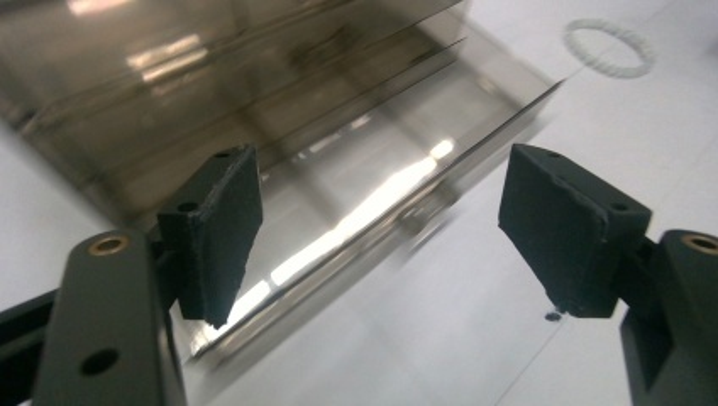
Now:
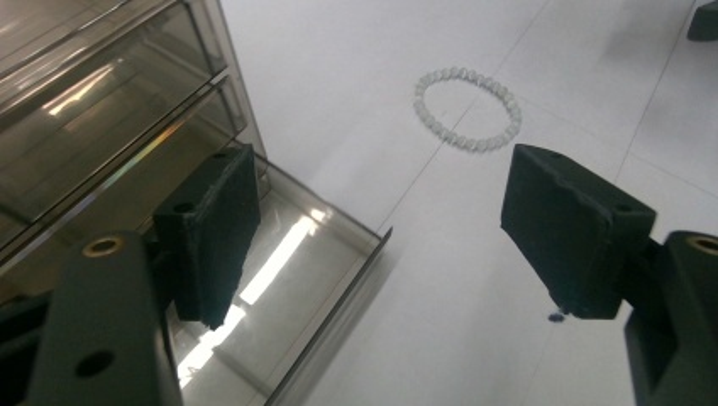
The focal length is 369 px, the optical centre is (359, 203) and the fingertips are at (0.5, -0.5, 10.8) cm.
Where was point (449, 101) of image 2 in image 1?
[593, 41]
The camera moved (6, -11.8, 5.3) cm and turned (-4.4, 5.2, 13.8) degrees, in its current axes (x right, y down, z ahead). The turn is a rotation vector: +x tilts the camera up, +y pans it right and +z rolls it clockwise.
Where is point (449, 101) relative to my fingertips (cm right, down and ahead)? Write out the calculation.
In image 1: (593, 41)
Lens distortion: small
With the camera's turn undone = (593, 41) rotated by (4.4, -5.2, -13.8) degrees = (510, -33)
Parallax in y = -33 - 101 = -134 px
Pixels from centre = -33 - 203 = -236 px
Depth = (focal length · move down - pixels from centre · move ahead) / parallax = (369 · (-11.8) - (-236) · 5.3) / (-134) = (-4354.2 - (-1250.8)) / (-134) = -3103.4 / (-134) = 23.2 cm
Right of the camera = (x - centre x) · depth / focal length = (449 - 359) · 23.2 / 369 = 5.7 cm
Down from the camera = (y - centre y) · depth / focal length = (101 - 203) · 23.2 / 369 = -6.4 cm
From the fingertips = (right, down, depth) - fingertips = (5.7, -6.4, 23.2) - (0.5, -0.5, 10.8) = (5.2, -5.9, 12.4) cm
Is that point where the fingertips would close? no
